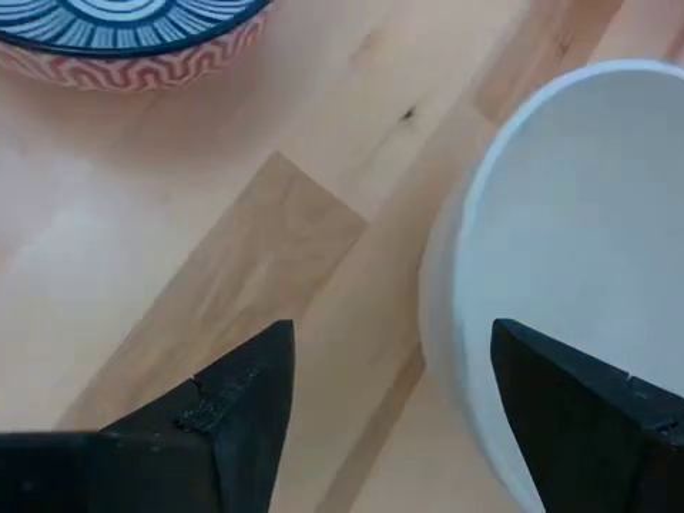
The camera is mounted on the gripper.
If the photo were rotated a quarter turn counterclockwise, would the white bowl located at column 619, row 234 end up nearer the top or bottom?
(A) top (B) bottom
A

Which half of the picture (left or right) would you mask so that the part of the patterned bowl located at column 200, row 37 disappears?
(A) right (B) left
B

